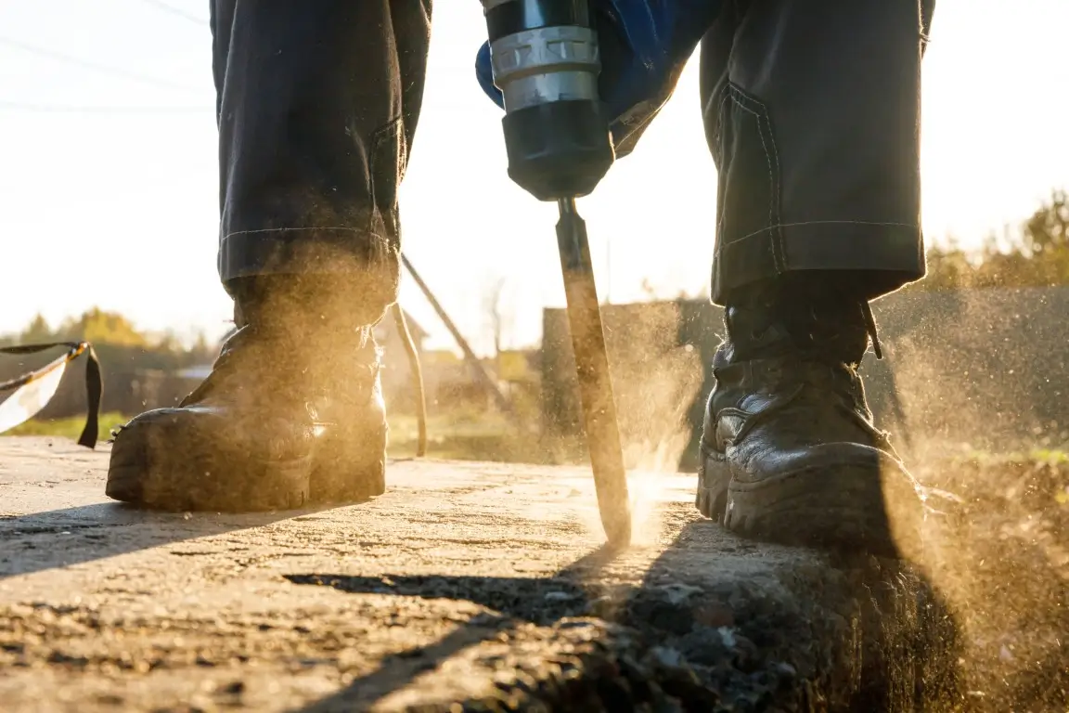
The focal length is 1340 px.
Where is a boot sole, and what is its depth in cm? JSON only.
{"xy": [816, 506], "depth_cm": 103.1}
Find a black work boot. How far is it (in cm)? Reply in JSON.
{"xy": [264, 421], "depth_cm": 121.1}
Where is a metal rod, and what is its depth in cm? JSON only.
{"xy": [592, 375], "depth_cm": 99.6}
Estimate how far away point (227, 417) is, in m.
1.193
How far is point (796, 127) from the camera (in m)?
1.159
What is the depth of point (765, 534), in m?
1.071
